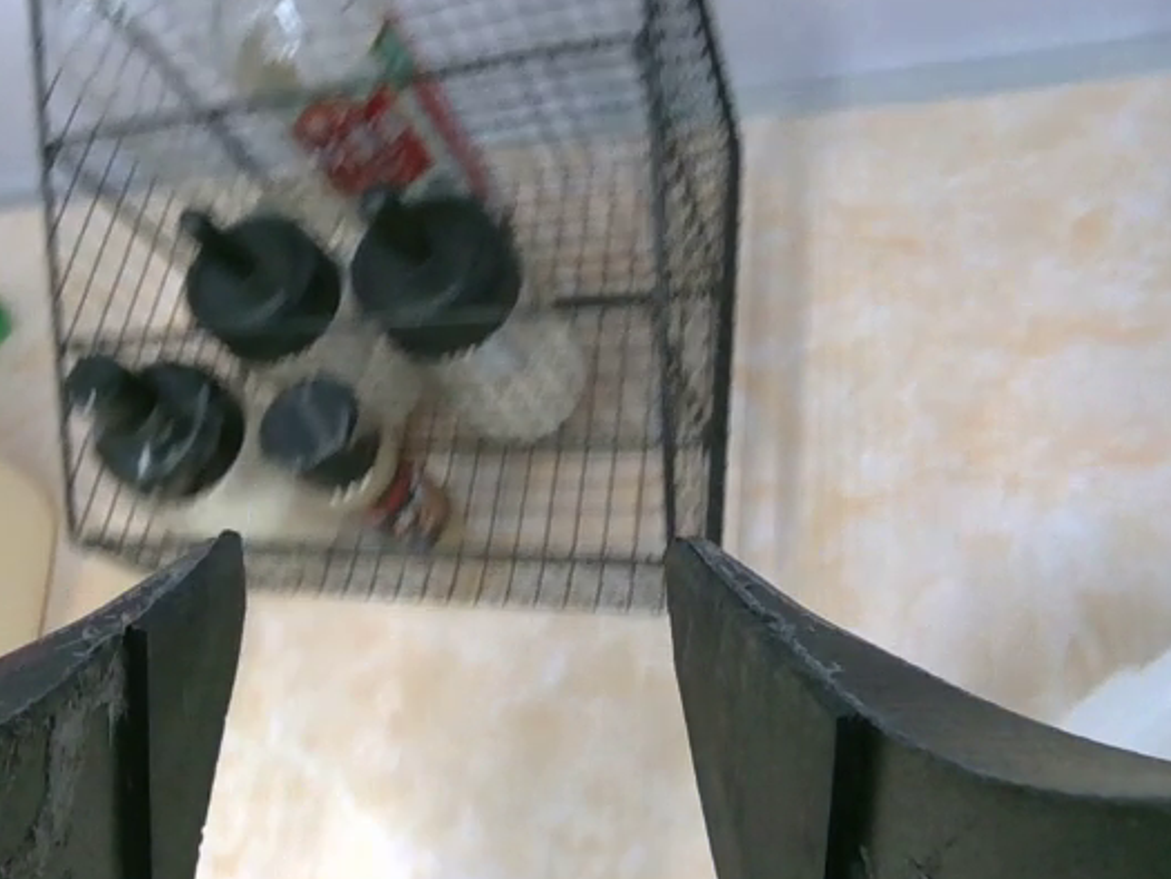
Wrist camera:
If you covered the half of the photo that doesn't show the black cap at pixel (266, 277), which half would stay visible, right or left?
Answer: left
Where, right or left, would the black cap at pixel (266, 277) be in a left-right mirrored copy of the picture?
Answer: right
